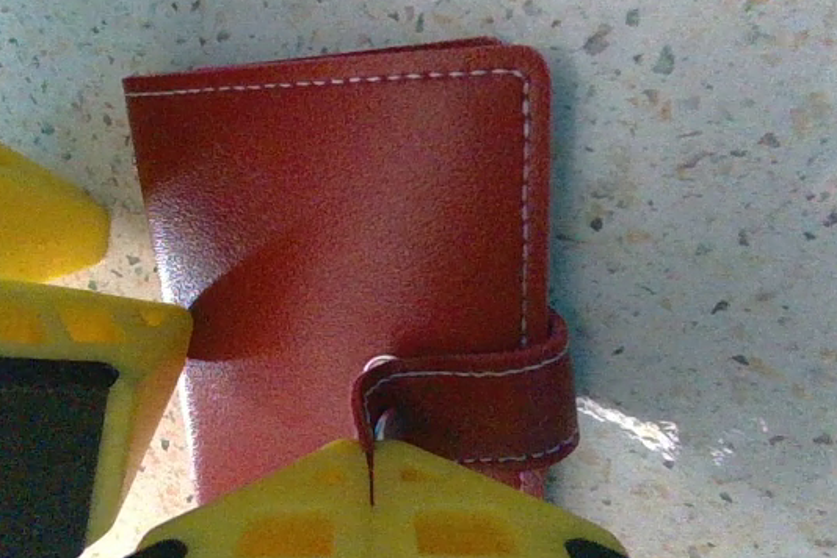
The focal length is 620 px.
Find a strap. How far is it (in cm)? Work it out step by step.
Pixel: (499, 411)
Endpoints: (361, 440), (573, 382)
Size in the image = √((573 − 361)² + (440 − 382)²) = 220 px
Real size ≈ 3.4 cm
Distance = focal length × real size ÷ size in the image = 620 × 3.4 ÷ 220 = 9.6 cm
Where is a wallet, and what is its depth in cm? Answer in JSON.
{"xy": [347, 204], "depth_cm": 9.8}
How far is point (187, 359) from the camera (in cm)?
12.2
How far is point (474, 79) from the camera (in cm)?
8.5
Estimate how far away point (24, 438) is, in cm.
7.8
